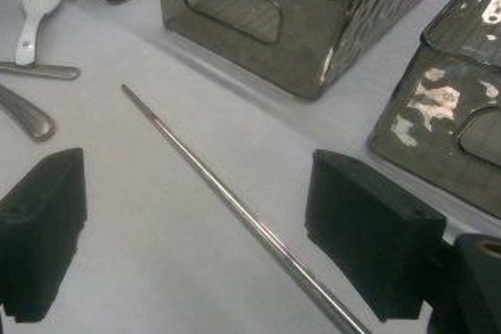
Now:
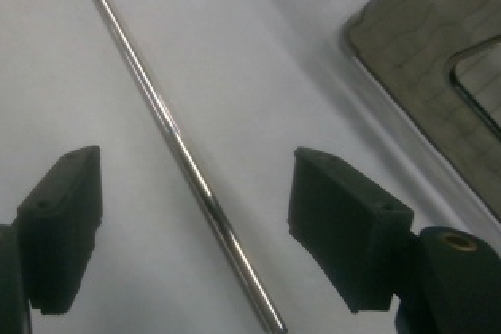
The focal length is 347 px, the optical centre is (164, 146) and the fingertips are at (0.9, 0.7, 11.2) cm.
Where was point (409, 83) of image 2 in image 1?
[437, 171]
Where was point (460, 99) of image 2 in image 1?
[488, 169]
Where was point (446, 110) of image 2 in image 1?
[478, 183]
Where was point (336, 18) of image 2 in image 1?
[358, 139]
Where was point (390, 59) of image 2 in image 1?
[413, 156]
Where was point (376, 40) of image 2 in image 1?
[395, 144]
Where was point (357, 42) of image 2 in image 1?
[381, 150]
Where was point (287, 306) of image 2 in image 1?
out of view
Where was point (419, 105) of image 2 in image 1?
[453, 184]
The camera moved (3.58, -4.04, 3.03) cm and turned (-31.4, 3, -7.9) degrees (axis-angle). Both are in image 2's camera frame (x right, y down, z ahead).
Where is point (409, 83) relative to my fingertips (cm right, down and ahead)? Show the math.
Match in image 1: (437, 171)
Lens distortion: small
With the camera's turn undone = (437, 171) rotated by (31.4, -3, 7.9) degrees = (438, 12)
Parallax in y = 12 - 83 = -71 px
Pixels from centre = 12 - 146 = -134 px
Depth = (focal length * move down - pixels from centre * move ahead) / parallax = (347 * (-4.04) - (-134) * 3.03) / (-71) = (-1401.88 - (-406.02)) / (-71) = -995.86 / (-71) = 14.0 cm
Right of the camera = (x - centre x) * depth / focal length = (409 - 164) * 14.0 / 347 = 9.9 cm
Down from the camera = (y - centre y) * depth / focal length = (83 - 146) * 14.0 / 347 = -2.5 cm
Offset = (right, down, depth) - fingertips = (9.9, -2.5, 14.0) - (0.9, 0.7, 11.2) = (9.0, -3.2, 2.8) cm
If I closed now, would that point be between the fingertips? no
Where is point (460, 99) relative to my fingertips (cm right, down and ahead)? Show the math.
Match in image 1: (488, 169)
Lens distortion: small
With the camera's turn undone = (488, 169) rotated by (31.4, -3, 7.9) degrees = (487, 18)
Parallax in y = 18 - 99 = -81 px
Pixels from centre = 18 - 146 = -128 px
Depth = (focal length * move down - pixels from centre * move ahead) / parallax = (347 * (-4.04) - (-128) * 3.03) / (-81) = (-1401.88 - (-387.84)) / (-81) = -1014.04 / (-81) = 12.5 cm
Right of the camera = (x - centre x) * depth / focal length = (460 - 164) * 12.5 / 347 = 10.7 cm
Down from the camera = (y - centre y) * depth / focal length = (99 - 146) * 12.5 / 347 = -1.7 cm
Offset = (right, down, depth) - fingertips = (10.7, -1.7, 12.5) - (0.9, 0.7, 11.2) = (9.8, -2.4, 1.3) cm
If I closed now, would that point be between the fingertips? no
